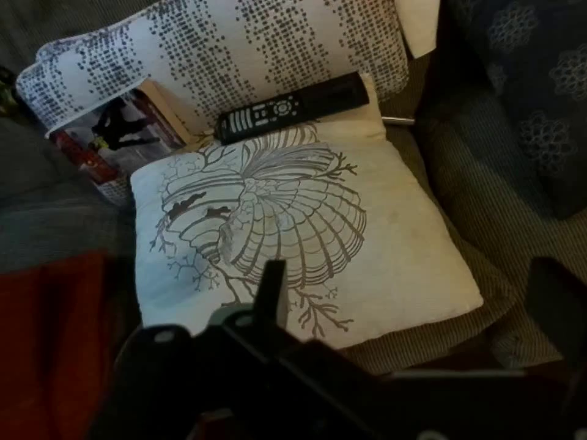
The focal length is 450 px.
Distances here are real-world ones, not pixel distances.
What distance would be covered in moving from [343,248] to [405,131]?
395 millimetres

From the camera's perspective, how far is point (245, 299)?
53.1 centimetres

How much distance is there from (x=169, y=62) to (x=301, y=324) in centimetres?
41.6

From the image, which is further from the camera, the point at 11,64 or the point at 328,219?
the point at 11,64

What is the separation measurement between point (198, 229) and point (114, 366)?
0.24m

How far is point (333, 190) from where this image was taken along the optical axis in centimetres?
57.1

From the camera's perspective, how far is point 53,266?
748mm

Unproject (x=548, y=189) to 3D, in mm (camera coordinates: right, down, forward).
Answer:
(368, -45, 625)

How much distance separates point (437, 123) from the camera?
0.81 meters

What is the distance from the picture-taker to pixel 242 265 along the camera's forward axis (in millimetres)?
542

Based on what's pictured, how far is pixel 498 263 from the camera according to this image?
0.64 meters

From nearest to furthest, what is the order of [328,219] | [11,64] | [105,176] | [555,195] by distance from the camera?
[328,219] < [555,195] < [105,176] < [11,64]

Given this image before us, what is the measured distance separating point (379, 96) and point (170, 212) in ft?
1.20

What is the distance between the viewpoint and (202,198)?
24.12 inches

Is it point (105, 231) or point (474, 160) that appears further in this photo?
point (105, 231)

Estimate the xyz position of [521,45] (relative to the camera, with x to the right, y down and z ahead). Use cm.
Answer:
(33.1, -25.4, 63.2)

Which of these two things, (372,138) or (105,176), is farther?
(105,176)

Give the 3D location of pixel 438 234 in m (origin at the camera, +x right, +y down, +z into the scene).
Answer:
(0.179, 0.019, 0.541)

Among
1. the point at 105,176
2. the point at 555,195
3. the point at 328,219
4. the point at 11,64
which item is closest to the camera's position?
the point at 328,219

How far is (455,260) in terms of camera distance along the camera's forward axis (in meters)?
0.53

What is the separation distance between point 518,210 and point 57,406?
0.70m

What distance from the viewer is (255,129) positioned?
0.67 meters

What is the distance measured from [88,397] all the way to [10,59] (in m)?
0.58
